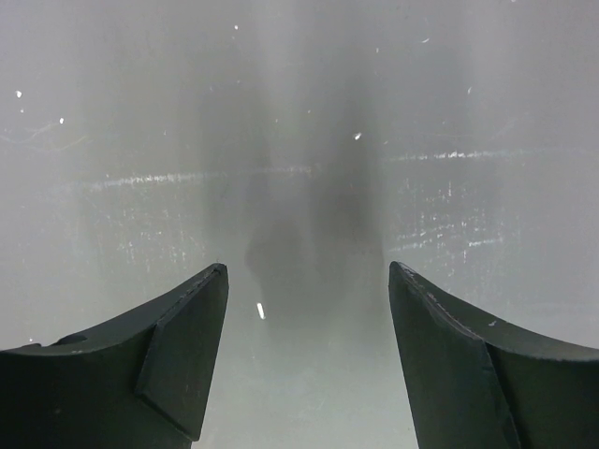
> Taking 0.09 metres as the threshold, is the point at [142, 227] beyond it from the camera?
Yes
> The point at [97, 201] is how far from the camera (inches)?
6.5 inches, roughly.
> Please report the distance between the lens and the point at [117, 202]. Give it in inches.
Close to 6.5 inches.
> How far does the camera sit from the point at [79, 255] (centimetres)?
Estimated at 17.2 centimetres.
